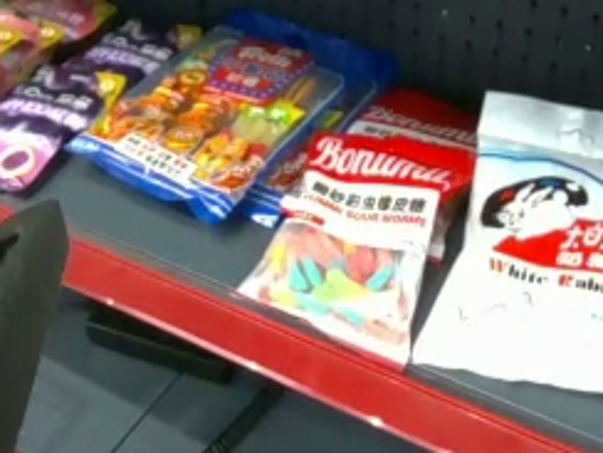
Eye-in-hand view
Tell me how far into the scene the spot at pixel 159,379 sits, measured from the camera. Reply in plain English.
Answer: In camera coordinates, the spot at pixel 159,379 has a depth of 100.7 cm.
